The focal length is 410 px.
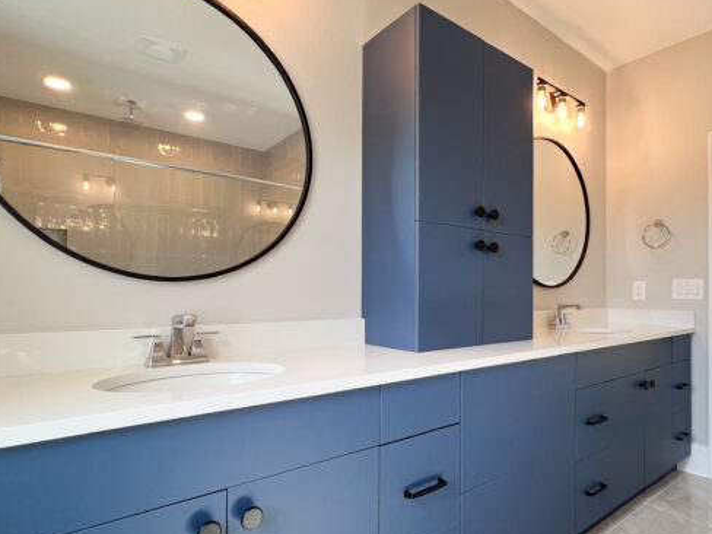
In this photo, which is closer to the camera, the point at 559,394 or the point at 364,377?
the point at 364,377

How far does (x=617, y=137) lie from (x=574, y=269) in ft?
3.37

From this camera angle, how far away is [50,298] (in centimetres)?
103

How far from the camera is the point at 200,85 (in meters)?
1.30

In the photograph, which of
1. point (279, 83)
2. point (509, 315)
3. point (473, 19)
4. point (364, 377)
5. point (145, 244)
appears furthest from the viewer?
point (473, 19)

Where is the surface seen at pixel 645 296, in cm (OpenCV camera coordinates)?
(183, 19, 266)

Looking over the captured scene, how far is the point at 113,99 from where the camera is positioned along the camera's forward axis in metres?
1.14

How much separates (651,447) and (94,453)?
2.45 meters

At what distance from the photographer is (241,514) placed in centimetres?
80

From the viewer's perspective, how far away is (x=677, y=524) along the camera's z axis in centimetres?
187

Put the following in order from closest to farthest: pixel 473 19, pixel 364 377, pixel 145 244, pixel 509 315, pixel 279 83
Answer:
pixel 364 377, pixel 145 244, pixel 279 83, pixel 509 315, pixel 473 19

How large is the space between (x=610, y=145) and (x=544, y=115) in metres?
0.79

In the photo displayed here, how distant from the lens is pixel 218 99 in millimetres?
1334

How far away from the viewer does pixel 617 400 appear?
183cm

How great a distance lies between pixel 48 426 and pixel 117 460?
0.13 m

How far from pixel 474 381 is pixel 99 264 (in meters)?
1.14

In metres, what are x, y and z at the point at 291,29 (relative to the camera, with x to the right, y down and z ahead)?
(-0.24, -0.87, 1.51)

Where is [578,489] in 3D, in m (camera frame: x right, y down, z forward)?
(0.87, 0.88, 1.62)

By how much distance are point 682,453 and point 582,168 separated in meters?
1.75

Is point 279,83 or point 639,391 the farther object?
point 639,391

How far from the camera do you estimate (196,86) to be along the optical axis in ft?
4.23

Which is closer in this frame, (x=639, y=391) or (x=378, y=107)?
(x=378, y=107)

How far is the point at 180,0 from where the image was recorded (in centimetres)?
126
